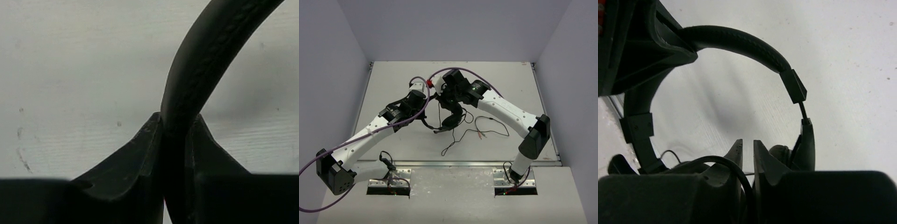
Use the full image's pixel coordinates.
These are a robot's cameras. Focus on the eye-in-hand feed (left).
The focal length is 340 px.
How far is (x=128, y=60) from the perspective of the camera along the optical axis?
33.0 cm

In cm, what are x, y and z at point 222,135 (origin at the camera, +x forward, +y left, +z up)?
(33.9, -7.3, -2.3)

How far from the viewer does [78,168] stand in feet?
1.14

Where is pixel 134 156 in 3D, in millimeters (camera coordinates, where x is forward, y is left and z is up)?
(97, 4, -12)

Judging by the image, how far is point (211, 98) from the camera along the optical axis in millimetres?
333

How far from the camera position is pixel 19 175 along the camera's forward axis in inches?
13.82

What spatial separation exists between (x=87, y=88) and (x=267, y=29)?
0.603ft

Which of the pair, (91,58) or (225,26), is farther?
(91,58)

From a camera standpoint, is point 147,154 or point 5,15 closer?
point 147,154

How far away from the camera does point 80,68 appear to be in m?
0.33

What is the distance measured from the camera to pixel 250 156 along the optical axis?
1.121 ft

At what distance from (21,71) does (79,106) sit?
0.206 feet

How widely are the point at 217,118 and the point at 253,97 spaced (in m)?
0.04

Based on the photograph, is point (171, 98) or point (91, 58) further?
point (91, 58)

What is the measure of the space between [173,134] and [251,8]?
0.05m

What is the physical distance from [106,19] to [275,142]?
0.21 meters

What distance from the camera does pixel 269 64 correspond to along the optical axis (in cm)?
32.6

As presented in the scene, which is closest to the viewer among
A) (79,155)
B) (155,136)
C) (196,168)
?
(196,168)

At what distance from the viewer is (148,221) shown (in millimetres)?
89

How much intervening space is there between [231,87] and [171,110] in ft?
0.75

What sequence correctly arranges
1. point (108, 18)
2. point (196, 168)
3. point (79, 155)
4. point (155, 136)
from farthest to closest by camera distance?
point (79, 155), point (108, 18), point (155, 136), point (196, 168)

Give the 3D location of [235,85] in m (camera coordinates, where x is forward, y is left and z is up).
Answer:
(0.331, -0.085, 0.026)

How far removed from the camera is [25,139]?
34.5cm
